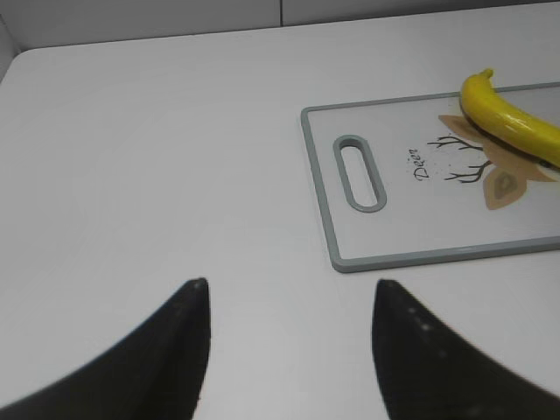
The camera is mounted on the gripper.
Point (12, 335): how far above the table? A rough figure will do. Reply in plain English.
Relative to the table, the height of point (12, 335) is 0 centimetres.

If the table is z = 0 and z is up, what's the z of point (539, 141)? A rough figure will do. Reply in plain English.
Point (539, 141) is 3 centimetres above the table.

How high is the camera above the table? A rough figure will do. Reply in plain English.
The camera is 34 centimetres above the table.

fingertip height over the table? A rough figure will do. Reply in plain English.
To bring its tips level with the table, the hand must descend 23 centimetres.

